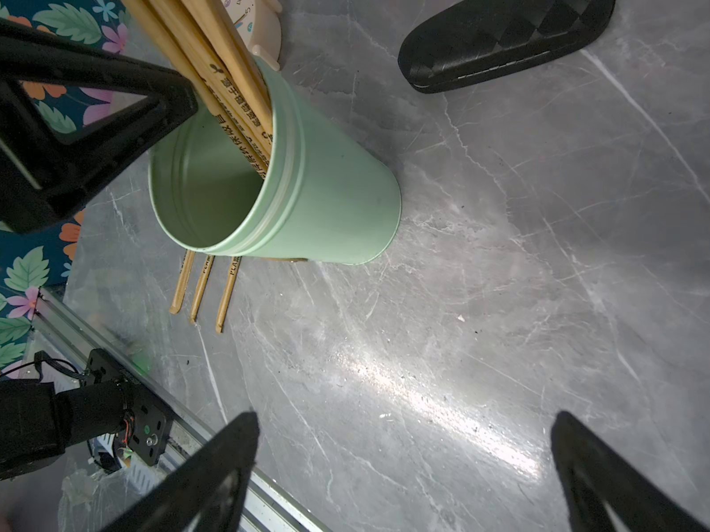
Question: Distance of the container at (321,211) from the gripper fingertips?
(A) 12.5 centimeters
(B) 6.2 centimeters
Answer: A

